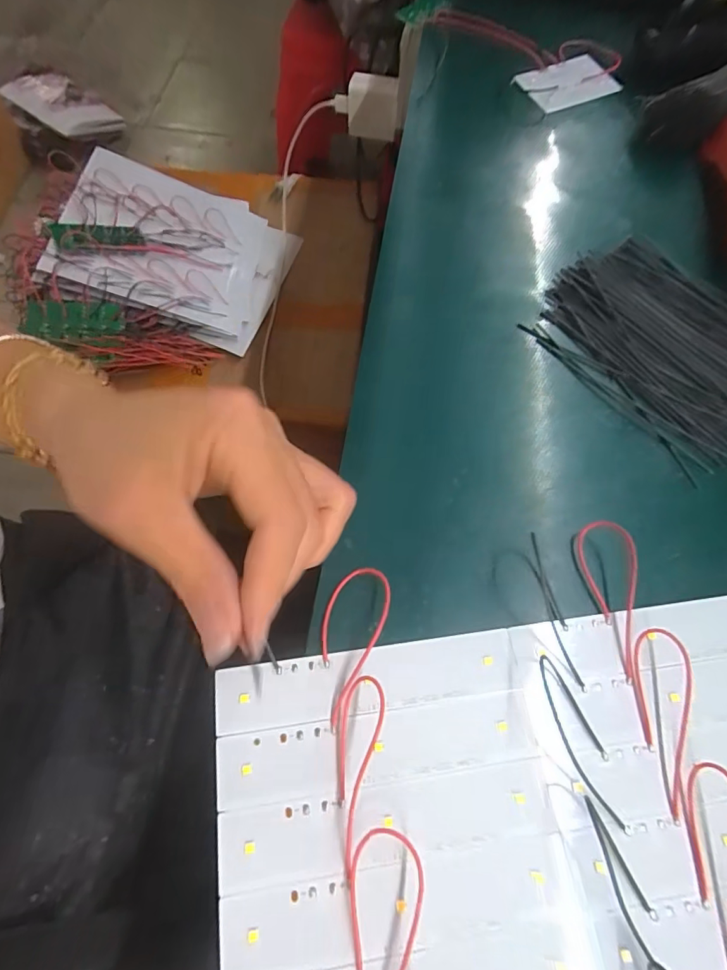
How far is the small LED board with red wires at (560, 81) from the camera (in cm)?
35.7
